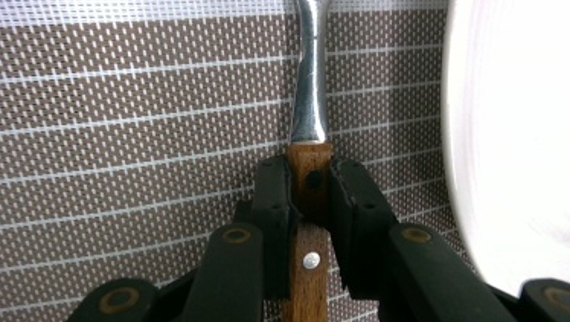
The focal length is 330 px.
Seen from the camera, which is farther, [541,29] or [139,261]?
[541,29]

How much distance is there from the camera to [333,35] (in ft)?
0.335

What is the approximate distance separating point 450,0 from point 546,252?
0.106 meters

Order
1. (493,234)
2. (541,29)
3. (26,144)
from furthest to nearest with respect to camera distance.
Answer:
(541,29) > (493,234) > (26,144)

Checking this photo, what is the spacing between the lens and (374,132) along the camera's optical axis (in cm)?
11.6

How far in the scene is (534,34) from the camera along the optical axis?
12.5cm

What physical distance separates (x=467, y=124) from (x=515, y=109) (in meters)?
0.061

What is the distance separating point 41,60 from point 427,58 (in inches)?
4.54

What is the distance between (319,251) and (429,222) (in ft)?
0.221

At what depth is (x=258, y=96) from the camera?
0.323ft

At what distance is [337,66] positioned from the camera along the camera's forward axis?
0.105 meters

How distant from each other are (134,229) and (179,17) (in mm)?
60

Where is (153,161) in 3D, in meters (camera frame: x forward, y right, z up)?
(0.093, -0.037, 0.000)

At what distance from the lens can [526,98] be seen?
0.131m

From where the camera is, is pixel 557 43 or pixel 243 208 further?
pixel 557 43

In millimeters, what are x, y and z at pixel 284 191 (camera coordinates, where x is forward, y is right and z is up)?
(75, 0, -7)

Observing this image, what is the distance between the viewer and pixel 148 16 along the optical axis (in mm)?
84

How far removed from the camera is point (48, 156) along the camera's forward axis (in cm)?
8.4

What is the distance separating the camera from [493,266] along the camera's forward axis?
0.339 ft

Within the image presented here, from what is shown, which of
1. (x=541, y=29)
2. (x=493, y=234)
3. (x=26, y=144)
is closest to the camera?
(x=26, y=144)

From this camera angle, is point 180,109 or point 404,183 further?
point 404,183

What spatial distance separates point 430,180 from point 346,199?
70 millimetres

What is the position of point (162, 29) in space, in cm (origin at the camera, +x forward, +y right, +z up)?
(8.6, -3.2, 3.4)
